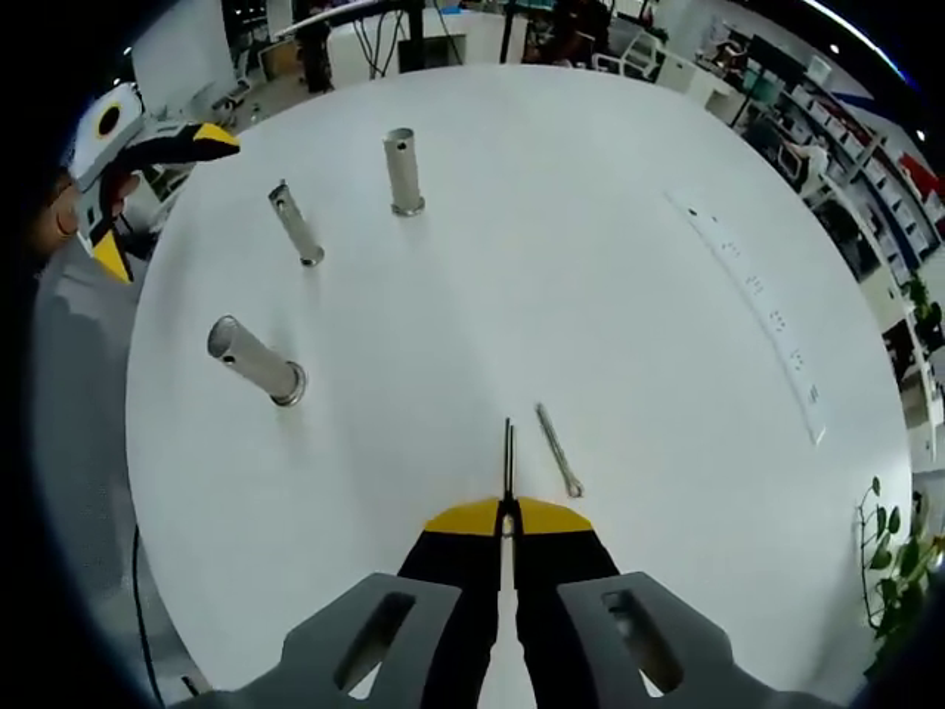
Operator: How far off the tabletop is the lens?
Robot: 6.2 inches
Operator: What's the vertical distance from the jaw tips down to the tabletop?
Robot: 0.7 inches
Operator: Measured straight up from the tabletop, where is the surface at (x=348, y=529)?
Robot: 0.0 inches
